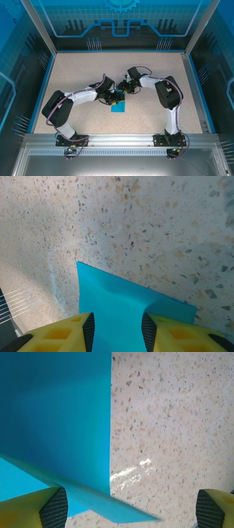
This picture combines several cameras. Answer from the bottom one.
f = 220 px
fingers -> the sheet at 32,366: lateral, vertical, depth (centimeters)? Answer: Left by 4.8 cm; up by 4.7 cm; forward by 3.6 cm.
